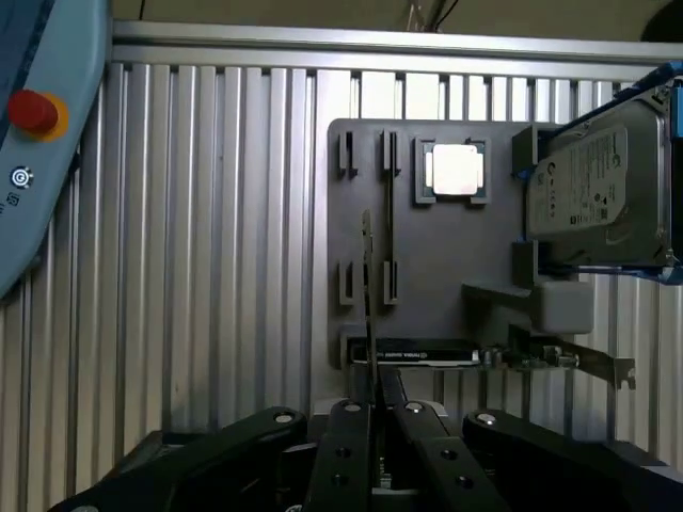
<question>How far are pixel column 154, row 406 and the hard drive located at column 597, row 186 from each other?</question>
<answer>About 384 millimeters</answer>
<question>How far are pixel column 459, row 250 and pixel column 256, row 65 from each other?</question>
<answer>About 241 millimeters</answer>
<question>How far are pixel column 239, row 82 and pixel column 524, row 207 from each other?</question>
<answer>About 274 millimeters</answer>
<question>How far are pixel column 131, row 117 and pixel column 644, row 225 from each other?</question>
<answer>About 391 millimeters</answer>
